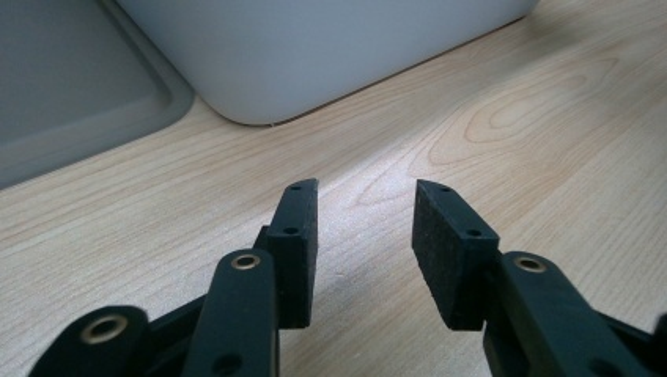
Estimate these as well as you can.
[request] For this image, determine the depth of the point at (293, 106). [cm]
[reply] 16.8 centimetres
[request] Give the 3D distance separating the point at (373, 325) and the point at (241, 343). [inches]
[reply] 2.9 inches
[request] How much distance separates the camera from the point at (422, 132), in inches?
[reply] 7.1 inches
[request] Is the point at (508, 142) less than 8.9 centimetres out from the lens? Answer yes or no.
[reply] No
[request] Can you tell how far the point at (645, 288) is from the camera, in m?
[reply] 0.135 metres
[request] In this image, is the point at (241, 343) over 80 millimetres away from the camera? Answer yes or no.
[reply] No
